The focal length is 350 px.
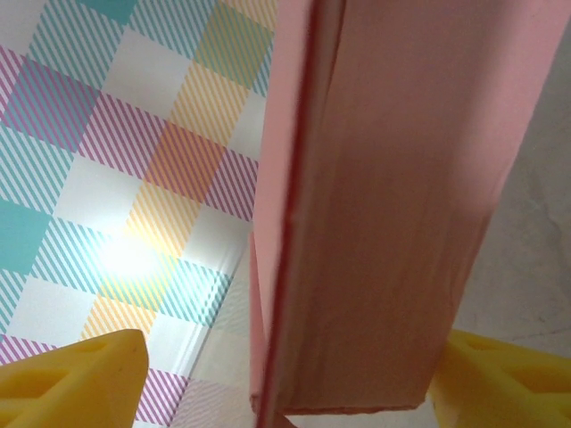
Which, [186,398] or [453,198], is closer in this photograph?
[453,198]

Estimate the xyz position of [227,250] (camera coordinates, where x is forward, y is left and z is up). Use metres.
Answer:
(0.525, 0.078, -0.052)

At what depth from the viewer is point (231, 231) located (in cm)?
52.2

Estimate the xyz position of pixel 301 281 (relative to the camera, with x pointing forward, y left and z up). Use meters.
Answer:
(0.065, -0.004, -0.012)

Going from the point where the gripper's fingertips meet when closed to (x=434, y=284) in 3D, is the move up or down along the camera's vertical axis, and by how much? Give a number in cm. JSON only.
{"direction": "up", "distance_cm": 2.1}

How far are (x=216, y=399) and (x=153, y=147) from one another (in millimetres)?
327

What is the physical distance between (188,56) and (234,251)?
27.9 centimetres

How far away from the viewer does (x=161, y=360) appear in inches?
20.82

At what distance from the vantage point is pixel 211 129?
1.610ft

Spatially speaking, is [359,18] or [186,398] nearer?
[359,18]

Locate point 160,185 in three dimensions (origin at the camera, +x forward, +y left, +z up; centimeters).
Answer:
(48.7, 16.7, 4.1)

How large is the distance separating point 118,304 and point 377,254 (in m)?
0.515

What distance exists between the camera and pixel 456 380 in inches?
3.03

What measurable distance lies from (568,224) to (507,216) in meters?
0.025

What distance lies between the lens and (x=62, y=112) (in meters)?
0.442

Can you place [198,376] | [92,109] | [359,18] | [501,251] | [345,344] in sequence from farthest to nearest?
[198,376] → [92,109] → [501,251] → [345,344] → [359,18]

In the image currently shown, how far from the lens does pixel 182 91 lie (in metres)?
0.473

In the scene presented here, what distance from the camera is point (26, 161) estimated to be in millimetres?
441

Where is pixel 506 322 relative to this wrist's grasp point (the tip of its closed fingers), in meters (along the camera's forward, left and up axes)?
(0.043, -0.088, -0.007)

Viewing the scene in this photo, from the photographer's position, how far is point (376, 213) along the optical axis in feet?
0.206

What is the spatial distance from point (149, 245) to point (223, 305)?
0.443 ft

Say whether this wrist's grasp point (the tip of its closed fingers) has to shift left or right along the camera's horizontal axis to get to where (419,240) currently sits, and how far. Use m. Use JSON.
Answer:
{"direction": "right", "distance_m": 0.026}

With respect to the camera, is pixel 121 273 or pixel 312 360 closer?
pixel 312 360

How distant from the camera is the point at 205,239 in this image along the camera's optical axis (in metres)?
0.514

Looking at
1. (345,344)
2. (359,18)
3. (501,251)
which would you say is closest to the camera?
(359,18)

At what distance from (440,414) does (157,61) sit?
1.621 feet

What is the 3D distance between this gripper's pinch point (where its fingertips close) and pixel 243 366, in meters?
0.290
